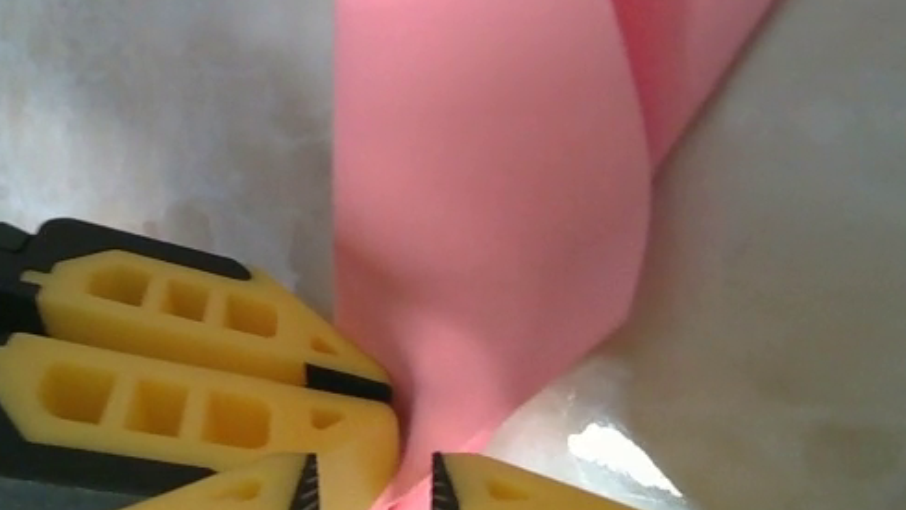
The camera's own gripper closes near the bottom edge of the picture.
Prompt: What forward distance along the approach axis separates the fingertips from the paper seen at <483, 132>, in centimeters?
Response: Approx. 3.3 centimeters.

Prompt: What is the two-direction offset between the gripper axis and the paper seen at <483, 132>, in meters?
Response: Move the gripper 0.016 meters right and 0.037 meters up.

